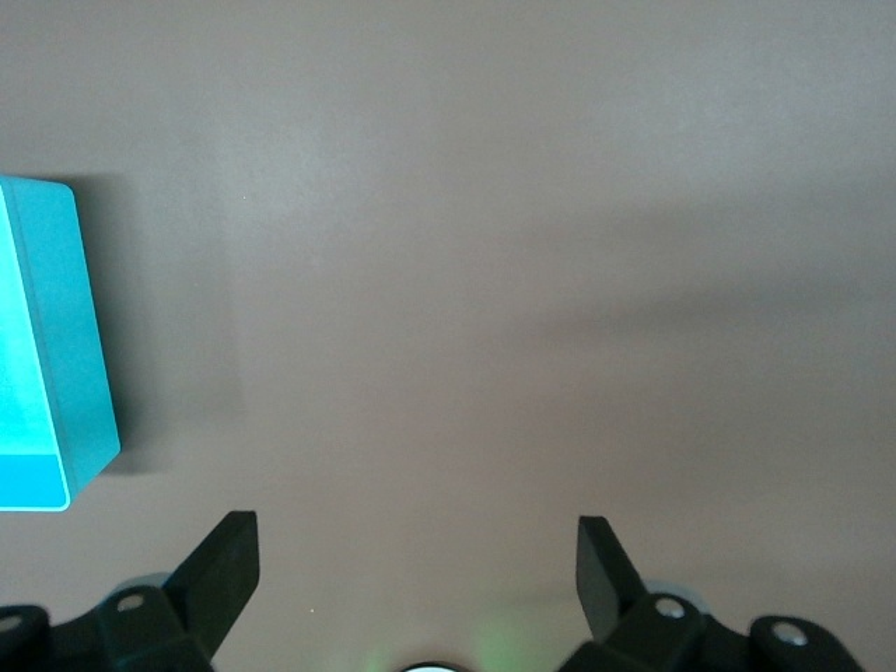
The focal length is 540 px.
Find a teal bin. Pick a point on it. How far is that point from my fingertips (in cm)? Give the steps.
Where the fingertips would meet: at (418, 547), depth ≈ 16.4 cm
Teal bin: at (58, 420), depth ≈ 51.3 cm
Ahead = object depth - fingertip depth = 51.3 - 16.4 = 34.9 cm
Right of the fingertips ≈ -36.6 cm
Down from the fingertips ≈ 1.3 cm
Total distance = √(ahead² + right² + down²) = √(34.9² + (-36.6)² + 1.3²) = 50.6 cm
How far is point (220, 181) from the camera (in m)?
0.54
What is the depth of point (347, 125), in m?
0.53
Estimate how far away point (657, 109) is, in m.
0.52
